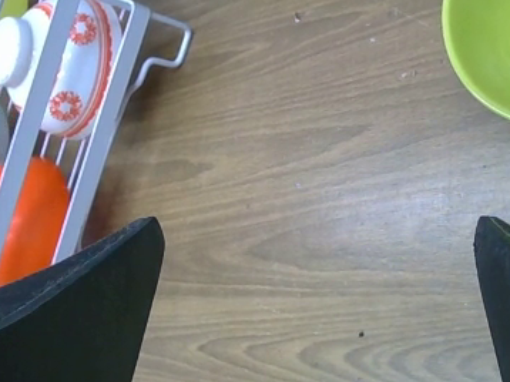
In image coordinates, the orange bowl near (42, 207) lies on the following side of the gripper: left.
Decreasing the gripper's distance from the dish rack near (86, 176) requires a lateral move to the left.
